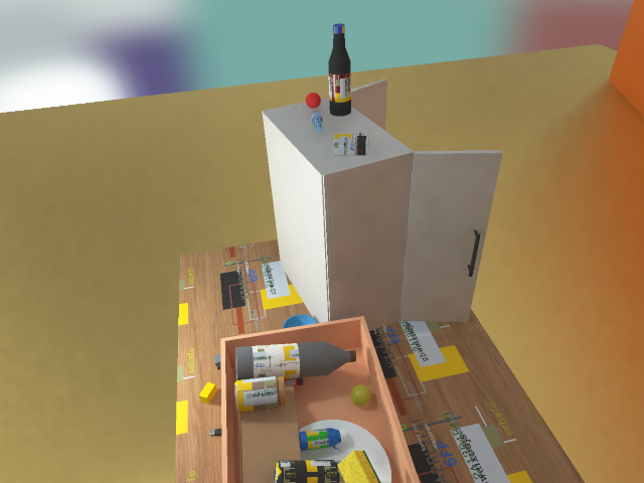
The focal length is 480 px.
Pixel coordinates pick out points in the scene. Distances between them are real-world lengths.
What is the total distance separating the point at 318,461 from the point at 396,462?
0.645 ft

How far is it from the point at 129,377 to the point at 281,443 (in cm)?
135.3

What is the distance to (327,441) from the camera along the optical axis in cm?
114.8

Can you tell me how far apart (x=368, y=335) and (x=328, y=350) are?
131mm

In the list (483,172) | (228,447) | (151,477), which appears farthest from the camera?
(151,477)

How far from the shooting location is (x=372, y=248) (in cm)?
128.2

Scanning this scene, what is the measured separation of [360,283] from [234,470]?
0.563m

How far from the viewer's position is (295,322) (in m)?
1.495

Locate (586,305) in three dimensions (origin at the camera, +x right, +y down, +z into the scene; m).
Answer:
(1.345, 0.325, 2.464)

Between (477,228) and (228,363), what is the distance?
0.762m

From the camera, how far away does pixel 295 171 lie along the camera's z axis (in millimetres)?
1264

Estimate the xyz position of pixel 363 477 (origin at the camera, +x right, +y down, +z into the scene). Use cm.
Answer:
(8.6, 48.8, 100.2)

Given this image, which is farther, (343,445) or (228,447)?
(343,445)

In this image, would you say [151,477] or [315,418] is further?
[151,477]

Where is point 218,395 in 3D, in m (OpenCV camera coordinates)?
(-0.280, 0.419, 1.314)

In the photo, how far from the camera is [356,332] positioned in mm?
1384

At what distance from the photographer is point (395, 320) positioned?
1502mm

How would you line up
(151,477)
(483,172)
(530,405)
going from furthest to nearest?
(151,477)
(530,405)
(483,172)

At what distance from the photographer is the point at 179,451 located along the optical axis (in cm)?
119.2

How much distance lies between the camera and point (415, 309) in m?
1.468

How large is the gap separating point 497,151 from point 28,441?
209.8 cm

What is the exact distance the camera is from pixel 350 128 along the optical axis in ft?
4.206
